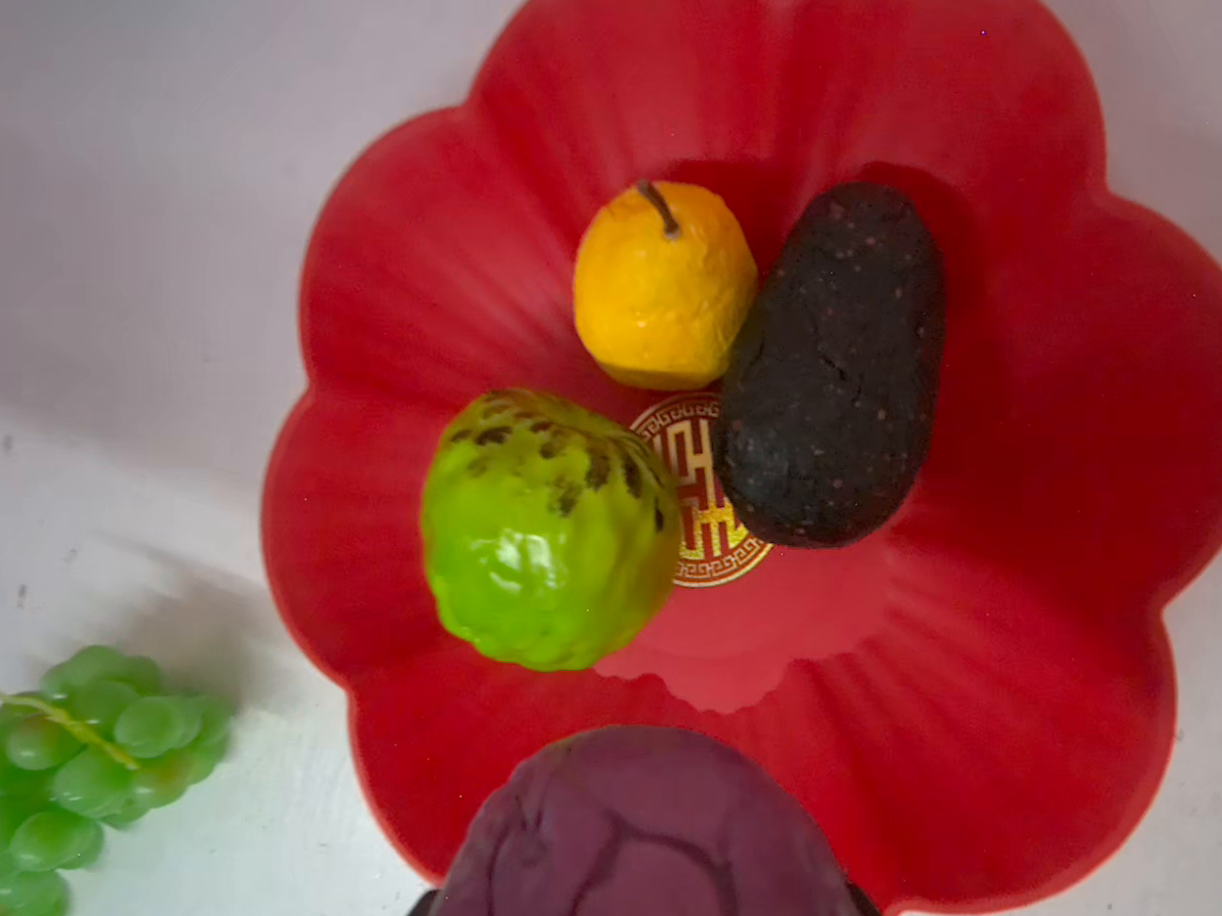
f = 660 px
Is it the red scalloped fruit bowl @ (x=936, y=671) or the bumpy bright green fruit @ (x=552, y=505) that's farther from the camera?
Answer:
The red scalloped fruit bowl is the farther one.
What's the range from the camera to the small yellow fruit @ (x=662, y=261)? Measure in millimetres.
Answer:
165 mm.
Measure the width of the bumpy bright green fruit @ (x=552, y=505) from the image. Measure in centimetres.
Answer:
The bumpy bright green fruit @ (x=552, y=505): about 6.7 cm.
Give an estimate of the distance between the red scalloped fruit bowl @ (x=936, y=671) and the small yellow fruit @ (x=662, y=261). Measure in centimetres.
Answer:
13.0 cm
